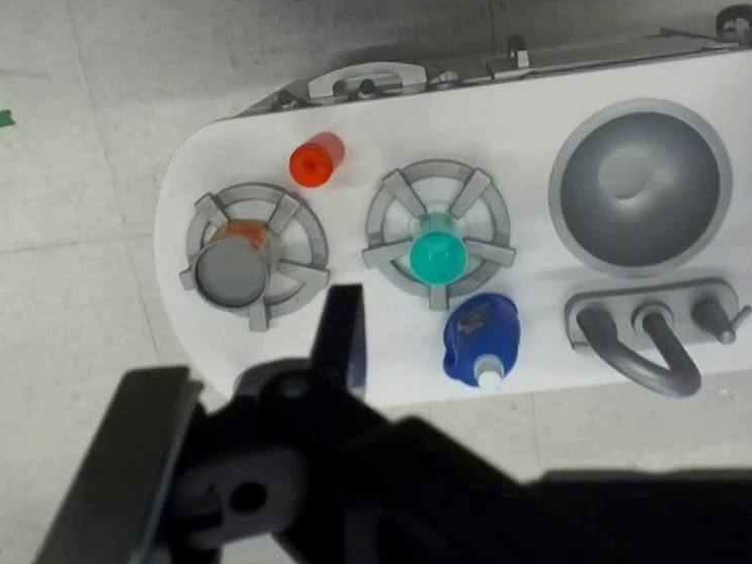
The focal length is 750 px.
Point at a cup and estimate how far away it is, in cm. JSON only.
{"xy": [438, 256], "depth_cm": 65.0}
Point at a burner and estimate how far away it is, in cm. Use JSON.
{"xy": [474, 192], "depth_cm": 65.9}
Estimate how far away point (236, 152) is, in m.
0.675
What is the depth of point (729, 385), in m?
1.243
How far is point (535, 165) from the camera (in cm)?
67.5
